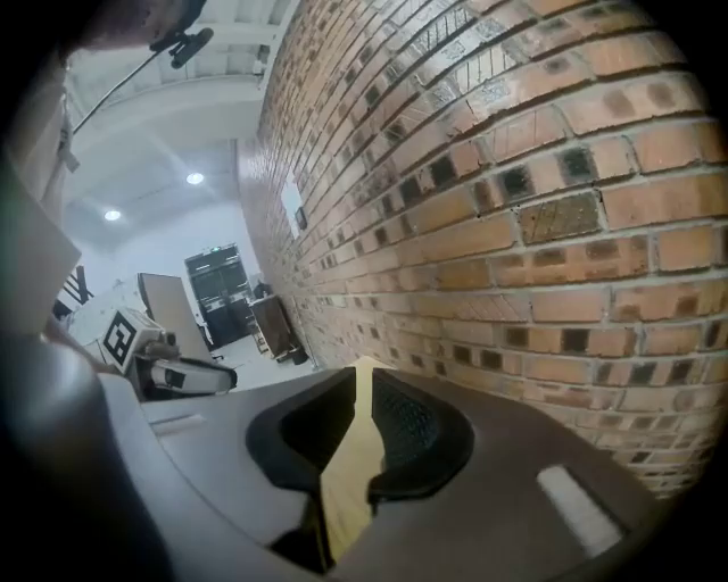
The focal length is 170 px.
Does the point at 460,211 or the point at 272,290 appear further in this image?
the point at 272,290

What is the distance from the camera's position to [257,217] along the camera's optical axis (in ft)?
6.872

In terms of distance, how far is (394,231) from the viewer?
0.377m

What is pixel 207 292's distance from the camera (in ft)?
14.022

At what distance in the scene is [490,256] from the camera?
0.234 metres

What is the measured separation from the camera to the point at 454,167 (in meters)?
0.225

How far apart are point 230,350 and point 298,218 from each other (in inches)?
191.41

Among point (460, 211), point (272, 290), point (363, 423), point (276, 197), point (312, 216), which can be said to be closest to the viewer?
point (460, 211)

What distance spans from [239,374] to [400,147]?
361.9 cm

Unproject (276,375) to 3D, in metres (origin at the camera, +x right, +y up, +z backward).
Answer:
(-1.276, -1.334, -2.190)

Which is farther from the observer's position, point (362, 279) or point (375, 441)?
point (362, 279)

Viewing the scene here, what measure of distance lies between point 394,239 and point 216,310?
624.6cm

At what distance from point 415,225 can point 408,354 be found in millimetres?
366

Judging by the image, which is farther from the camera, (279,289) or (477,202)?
(279,289)

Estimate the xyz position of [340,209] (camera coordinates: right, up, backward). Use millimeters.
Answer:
(-73, 235, -508)

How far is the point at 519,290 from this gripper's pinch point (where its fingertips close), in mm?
272

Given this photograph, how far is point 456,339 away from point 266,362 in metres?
3.327

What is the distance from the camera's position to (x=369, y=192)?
1.282 ft

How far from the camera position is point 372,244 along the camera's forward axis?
17.81 inches

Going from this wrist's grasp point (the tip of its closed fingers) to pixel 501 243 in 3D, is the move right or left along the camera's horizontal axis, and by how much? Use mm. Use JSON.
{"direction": "right", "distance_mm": 214}

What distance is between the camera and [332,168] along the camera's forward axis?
465mm

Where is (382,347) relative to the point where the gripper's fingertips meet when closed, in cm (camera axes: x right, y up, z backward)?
(7.5, -17.3, -49.1)

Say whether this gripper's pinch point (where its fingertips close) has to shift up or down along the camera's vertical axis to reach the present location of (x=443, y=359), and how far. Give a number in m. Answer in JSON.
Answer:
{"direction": "down", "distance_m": 0.134}

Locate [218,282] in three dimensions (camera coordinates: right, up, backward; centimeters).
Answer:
(-455.8, 7.6, -445.9)

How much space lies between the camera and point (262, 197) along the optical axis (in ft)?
4.732

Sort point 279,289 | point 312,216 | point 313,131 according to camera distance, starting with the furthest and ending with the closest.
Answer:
point 279,289
point 312,216
point 313,131

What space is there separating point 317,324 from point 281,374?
1639mm
